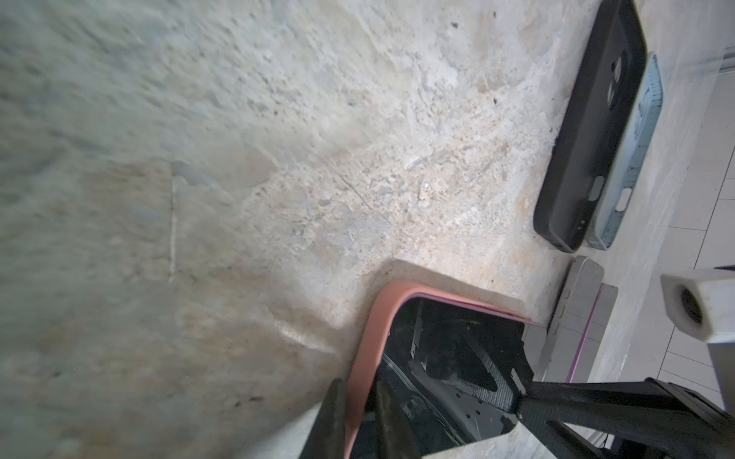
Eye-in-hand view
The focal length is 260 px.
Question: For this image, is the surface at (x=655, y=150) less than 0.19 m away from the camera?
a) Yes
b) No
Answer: b)

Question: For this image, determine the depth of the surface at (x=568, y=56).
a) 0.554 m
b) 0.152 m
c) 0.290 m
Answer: b)

